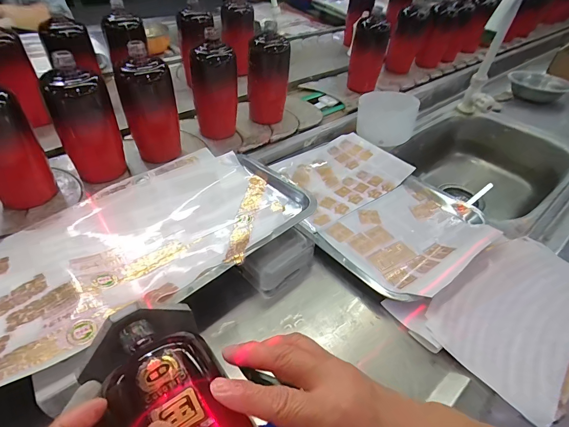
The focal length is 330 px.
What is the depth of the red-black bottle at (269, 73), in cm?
69.0
